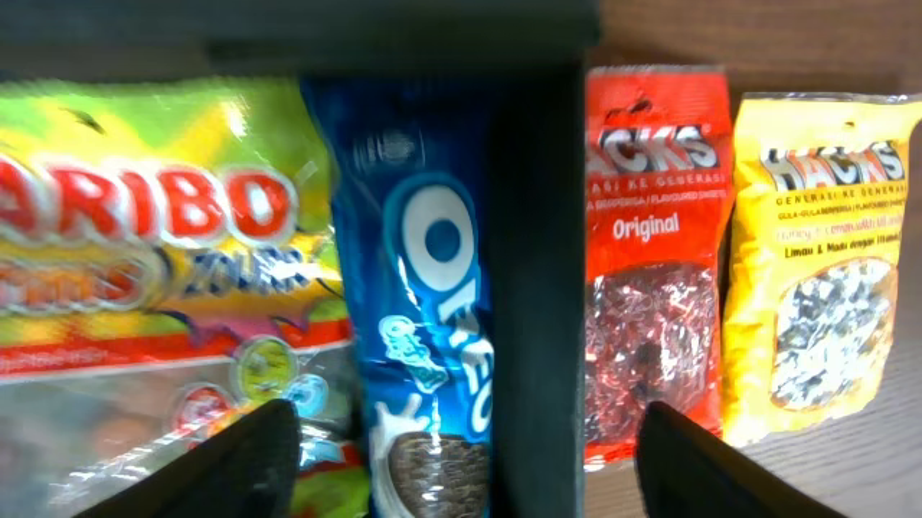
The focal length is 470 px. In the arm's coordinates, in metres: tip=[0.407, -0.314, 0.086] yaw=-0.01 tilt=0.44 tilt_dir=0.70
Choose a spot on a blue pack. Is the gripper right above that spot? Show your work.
Blue pack: pixel (405, 128)
Where the gripper would land: (408, 348)
Gap right in the picture ~ -0.002 m
Gap up in the picture ~ 0.062 m
Picture right, in the arm's axes = (cos(yaw), sin(yaw)) = (cos(-0.01), sin(-0.01)) = (1.000, -0.010)
Picture up, in the arm's axes = (-sin(yaw), cos(yaw)) = (0.010, 1.000)
Move = gap right * picture right + gap up * picture up = -0.002 * (1.000, -0.010) + 0.062 * (0.010, 1.000) = (-0.001, 0.062) m
Target = tip + move = (0.407, -0.314) + (-0.001, 0.062) = (0.406, -0.252) m
Distance to move = sqrt((-0.001)**2 + 0.062**2) = 0.062 m
Lined up (within 0.02 m)? 0.062 >= 0.02, so no
